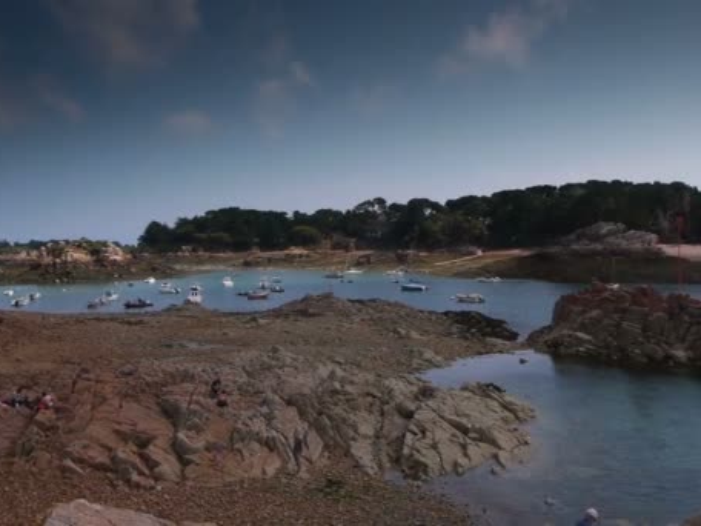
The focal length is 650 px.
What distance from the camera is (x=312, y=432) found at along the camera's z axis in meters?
28.4

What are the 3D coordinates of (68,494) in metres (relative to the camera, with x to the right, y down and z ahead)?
(-8.74, 7.19, 20.65)

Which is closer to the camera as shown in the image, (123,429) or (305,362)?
(123,429)

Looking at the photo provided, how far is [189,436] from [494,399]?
1759 cm

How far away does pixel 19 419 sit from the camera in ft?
78.7

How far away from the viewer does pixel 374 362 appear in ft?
149

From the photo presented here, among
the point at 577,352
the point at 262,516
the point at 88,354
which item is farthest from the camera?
the point at 577,352

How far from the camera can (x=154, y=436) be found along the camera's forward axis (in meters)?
24.4

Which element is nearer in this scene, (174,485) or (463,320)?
(174,485)

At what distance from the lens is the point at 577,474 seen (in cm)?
2677

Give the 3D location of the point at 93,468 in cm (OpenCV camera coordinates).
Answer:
(-862, 689, 2229)

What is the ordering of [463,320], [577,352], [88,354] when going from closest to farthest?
1. [88,354]
2. [577,352]
3. [463,320]

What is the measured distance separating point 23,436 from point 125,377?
6.30 meters

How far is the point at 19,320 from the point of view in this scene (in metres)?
47.8

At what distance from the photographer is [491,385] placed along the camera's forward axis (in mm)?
38840

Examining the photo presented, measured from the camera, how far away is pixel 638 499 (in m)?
24.5

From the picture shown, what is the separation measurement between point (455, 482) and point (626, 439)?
437 inches

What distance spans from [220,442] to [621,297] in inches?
1675

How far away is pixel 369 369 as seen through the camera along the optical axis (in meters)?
41.6

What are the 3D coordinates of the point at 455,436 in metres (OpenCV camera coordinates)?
(4.84, 7.94, 29.64)

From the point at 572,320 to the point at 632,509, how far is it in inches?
1424

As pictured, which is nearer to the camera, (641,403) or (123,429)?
(123,429)

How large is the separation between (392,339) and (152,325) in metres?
20.5
